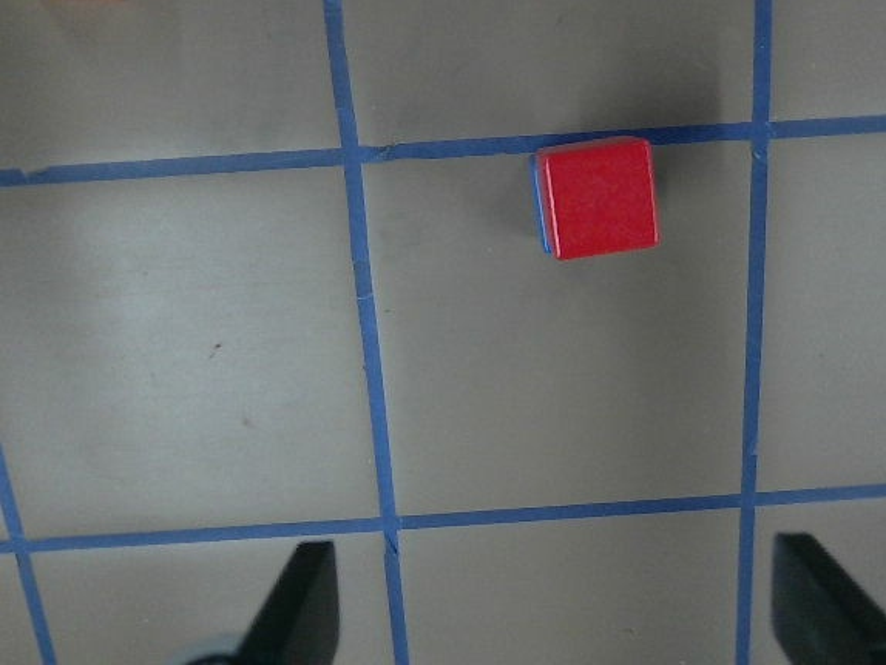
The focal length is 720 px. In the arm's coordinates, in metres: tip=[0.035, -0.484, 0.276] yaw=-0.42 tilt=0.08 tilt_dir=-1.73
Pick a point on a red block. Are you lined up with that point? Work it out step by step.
Red block: at (595, 187)
Spot straight below the gripper: (508, 304)
Offset right in the picture ≈ 0.043 m
Offset up in the picture ≈ 0.072 m
Picture right, in the arm's axes = (cos(yaw), sin(yaw)) = (cos(-0.42), sin(-0.42)) = (0.913, -0.408)
Picture up, in the arm's axes = (-sin(yaw), cos(yaw)) = (0.408, 0.913)
Move = offset right × picture right + offset up × picture up = 0.043 × (0.913, -0.408) + 0.072 × (0.408, 0.913) = (0.069, 0.048) m
Target = tip + move = (0.035, -0.484) + (0.069, 0.048) = (0.104, -0.436) m
Distance to move = √(0.069² + 0.048²) = 0.084 m
Lined up (within 0.02 m)? 0.084 ≥ 0.02, so no
